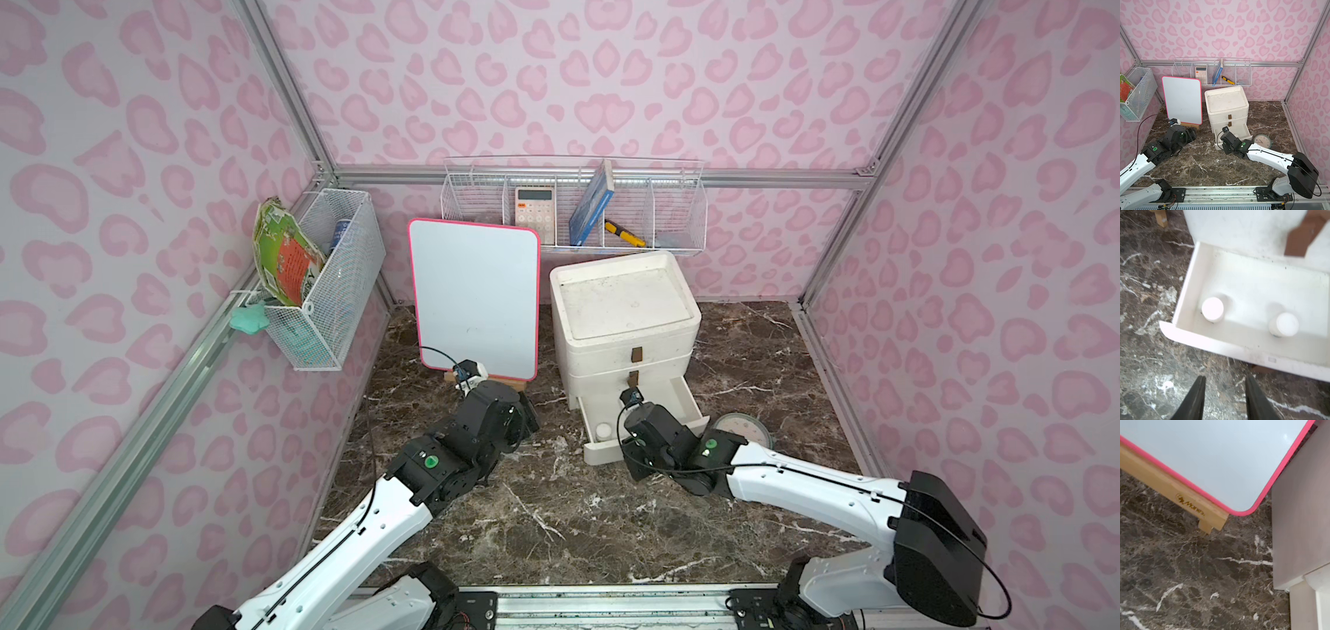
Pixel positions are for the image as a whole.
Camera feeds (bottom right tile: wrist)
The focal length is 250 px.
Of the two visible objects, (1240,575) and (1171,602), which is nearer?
(1171,602)

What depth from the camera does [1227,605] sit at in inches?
12.54

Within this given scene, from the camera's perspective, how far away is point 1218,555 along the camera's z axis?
0.343 meters

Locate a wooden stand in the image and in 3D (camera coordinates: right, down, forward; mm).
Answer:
(1159, 484), at (-69, -39, 298)

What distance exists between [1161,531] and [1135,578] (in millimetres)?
64

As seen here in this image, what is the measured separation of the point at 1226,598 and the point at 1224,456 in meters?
0.162

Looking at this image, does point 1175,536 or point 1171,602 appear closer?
point 1171,602

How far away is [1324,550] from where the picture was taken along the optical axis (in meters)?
0.251

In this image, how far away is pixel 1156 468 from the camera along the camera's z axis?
0.301 metres

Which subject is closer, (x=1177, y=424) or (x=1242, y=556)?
(x=1177, y=424)

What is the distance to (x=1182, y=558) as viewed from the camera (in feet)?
1.073

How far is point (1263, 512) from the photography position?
0.393 metres

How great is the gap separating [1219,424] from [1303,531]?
143 mm

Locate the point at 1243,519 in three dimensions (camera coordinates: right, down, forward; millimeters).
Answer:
(29, -5, 377)

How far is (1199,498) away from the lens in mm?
298

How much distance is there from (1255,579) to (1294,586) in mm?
55

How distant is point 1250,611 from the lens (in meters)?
0.323

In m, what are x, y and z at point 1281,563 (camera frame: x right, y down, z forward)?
(0.079, 0.050, 0.336)
